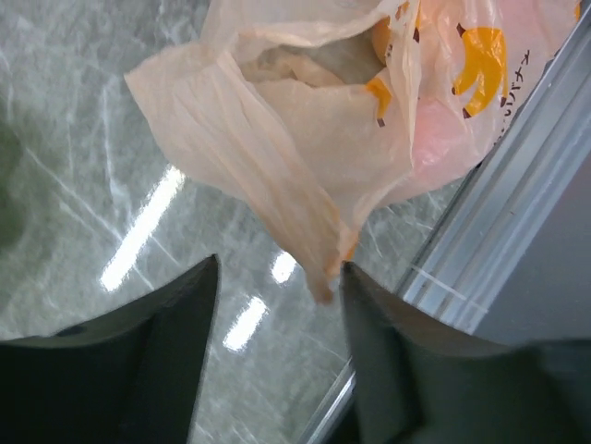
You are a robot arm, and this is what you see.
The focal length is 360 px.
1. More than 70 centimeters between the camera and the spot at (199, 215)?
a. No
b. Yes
a
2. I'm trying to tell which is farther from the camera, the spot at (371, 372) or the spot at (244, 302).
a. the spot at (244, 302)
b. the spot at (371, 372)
a
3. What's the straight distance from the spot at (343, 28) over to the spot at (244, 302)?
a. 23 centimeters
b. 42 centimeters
a
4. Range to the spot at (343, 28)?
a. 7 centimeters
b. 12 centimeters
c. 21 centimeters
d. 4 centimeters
c
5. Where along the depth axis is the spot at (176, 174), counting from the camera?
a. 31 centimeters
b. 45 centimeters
a
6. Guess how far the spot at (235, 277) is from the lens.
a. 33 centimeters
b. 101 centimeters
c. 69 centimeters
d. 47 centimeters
a
